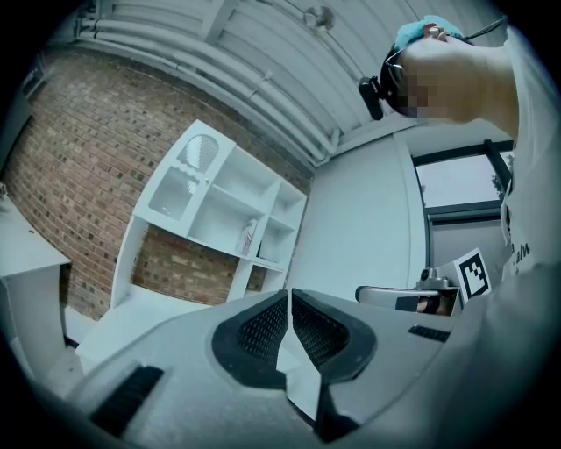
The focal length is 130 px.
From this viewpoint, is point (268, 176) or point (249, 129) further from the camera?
point (249, 129)

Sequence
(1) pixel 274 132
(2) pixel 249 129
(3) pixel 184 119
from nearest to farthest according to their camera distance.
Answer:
(3) pixel 184 119, (2) pixel 249 129, (1) pixel 274 132

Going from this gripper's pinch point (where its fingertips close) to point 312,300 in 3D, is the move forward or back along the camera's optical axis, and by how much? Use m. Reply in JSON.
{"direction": "back", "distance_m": 0.018}

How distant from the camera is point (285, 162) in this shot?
142.8 centimetres

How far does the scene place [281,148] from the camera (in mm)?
1415

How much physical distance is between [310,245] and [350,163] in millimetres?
1004

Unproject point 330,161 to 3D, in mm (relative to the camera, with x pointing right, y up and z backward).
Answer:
(602, 806, -1571)

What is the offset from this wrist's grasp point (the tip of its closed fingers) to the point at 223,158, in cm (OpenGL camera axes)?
(-36.9, 44.4, -58.9)

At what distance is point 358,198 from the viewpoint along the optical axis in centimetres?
108.2

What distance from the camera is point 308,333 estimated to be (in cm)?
8.0

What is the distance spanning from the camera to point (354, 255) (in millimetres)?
912

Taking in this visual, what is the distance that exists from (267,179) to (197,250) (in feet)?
2.489

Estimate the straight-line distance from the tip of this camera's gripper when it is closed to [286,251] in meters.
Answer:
0.918

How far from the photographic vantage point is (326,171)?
1.557m

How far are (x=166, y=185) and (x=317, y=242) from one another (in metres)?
1.202

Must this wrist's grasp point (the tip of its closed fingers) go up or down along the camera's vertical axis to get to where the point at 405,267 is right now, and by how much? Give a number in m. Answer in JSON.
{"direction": "down", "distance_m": 0.213}

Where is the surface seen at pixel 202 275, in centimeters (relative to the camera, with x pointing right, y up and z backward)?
(-59.9, -38.1, -85.5)

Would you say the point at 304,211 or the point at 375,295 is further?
the point at 304,211

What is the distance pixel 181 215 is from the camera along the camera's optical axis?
1.851ft

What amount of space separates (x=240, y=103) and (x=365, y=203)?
4.789 ft

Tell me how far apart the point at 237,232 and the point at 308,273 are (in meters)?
0.710

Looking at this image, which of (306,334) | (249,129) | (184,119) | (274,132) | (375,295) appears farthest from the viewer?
(274,132)

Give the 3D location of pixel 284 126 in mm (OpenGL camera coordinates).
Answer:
(2, 946, -1119)

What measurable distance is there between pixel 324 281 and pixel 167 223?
1112 mm

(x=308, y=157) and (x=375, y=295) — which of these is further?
(x=308, y=157)

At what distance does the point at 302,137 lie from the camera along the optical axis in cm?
118.6

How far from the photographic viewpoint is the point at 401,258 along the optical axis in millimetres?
659
